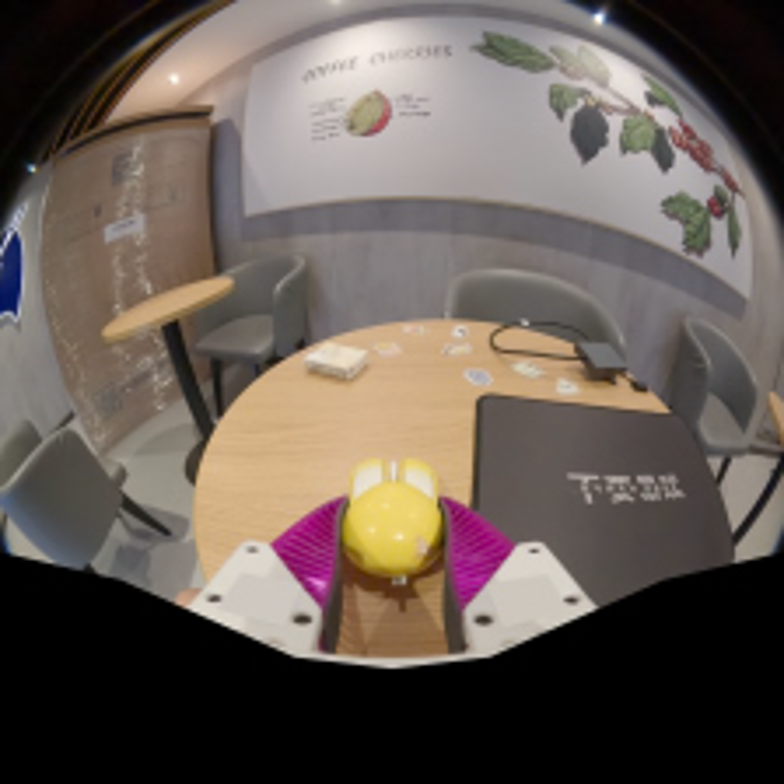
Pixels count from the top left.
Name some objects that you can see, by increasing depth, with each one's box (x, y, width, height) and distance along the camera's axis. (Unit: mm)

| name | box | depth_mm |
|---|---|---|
| small round wooden table | [192, 322, 476, 336] | 268 |
| black power adapter | [574, 343, 52, 42] | 332 |
| small sticker | [556, 378, 25, 18] | 338 |
| white card box | [304, 343, 64, 39] | 358 |
| small sticker | [466, 368, 28, 17] | 361 |
| small sticker | [511, 360, 35, 18] | 374 |
| small round wooden table | [102, 276, 132, 207] | 731 |
| gray chair | [444, 270, 182, 87] | 1033 |
| gray chair | [192, 256, 116, 160] | 1573 |

